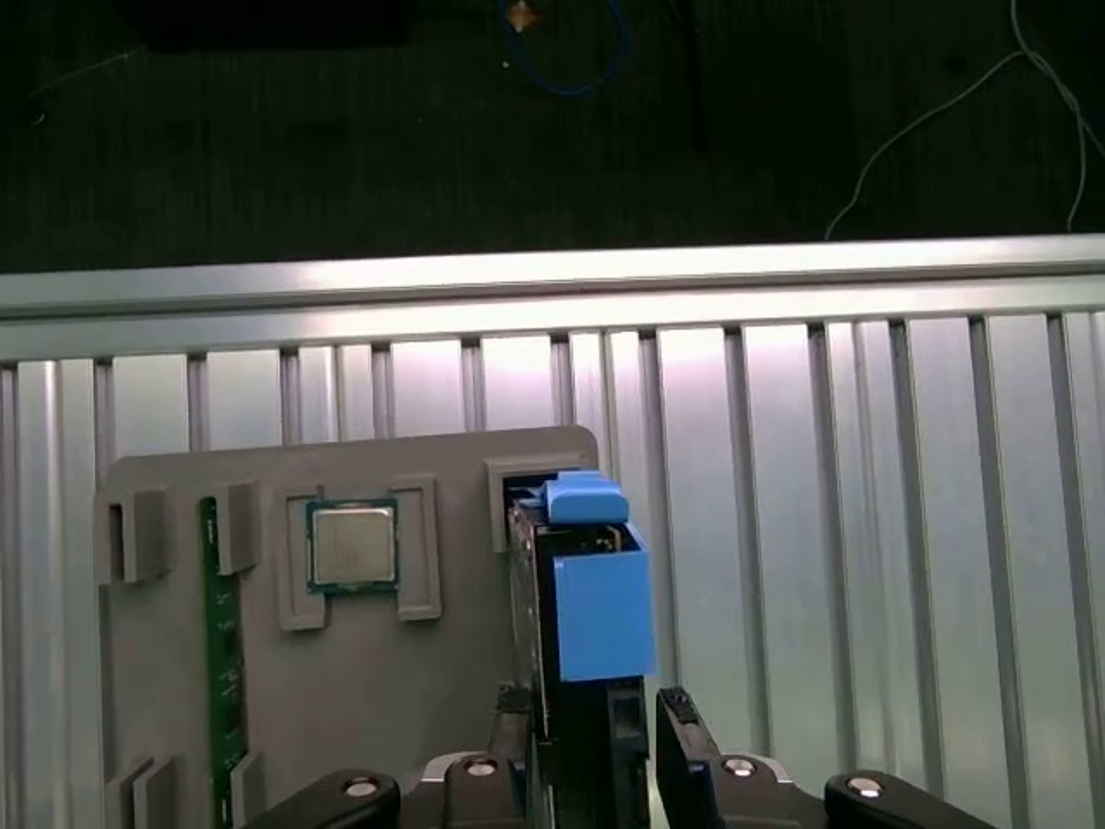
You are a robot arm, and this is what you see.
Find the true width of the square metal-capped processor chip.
3.5 centimeters.
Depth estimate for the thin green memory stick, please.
26.7 centimeters.
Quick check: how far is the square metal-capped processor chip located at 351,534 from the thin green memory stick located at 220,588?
5.4 centimeters.
